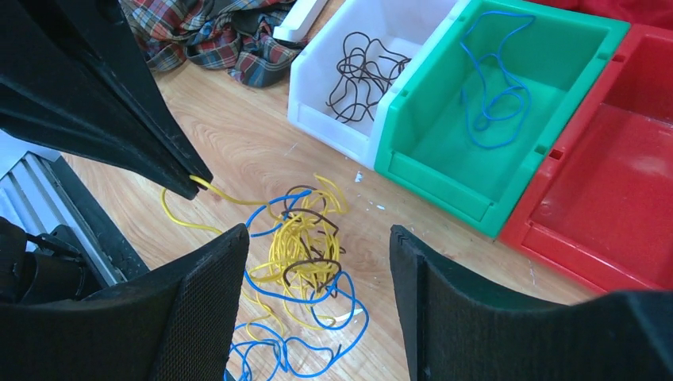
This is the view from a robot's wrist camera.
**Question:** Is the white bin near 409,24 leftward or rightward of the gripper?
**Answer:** Right

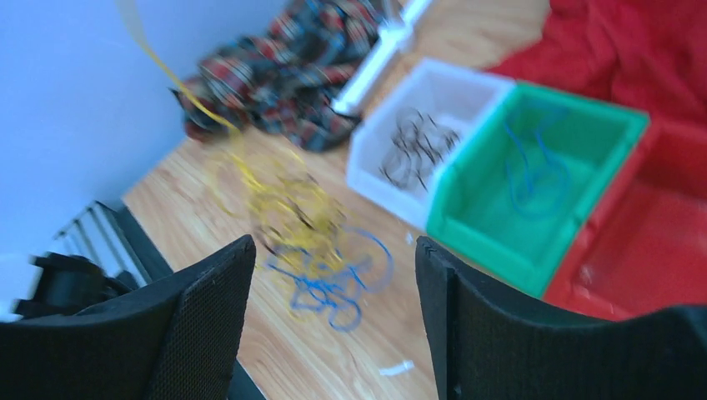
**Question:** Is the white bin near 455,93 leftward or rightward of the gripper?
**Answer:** Right

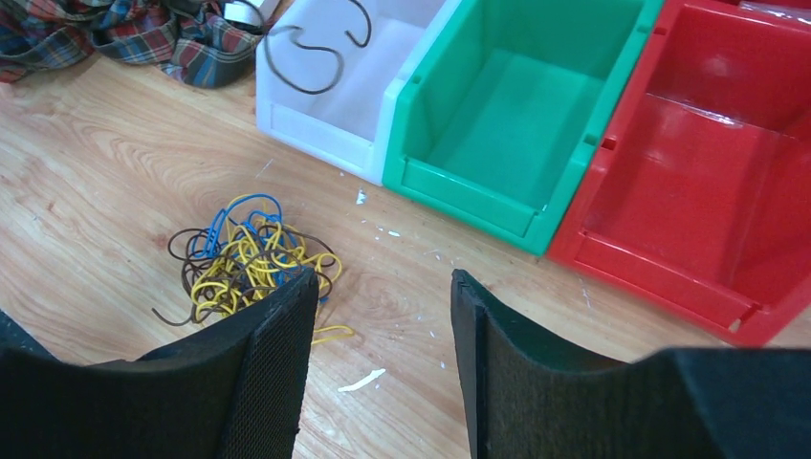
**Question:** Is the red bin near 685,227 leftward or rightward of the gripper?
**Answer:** Right

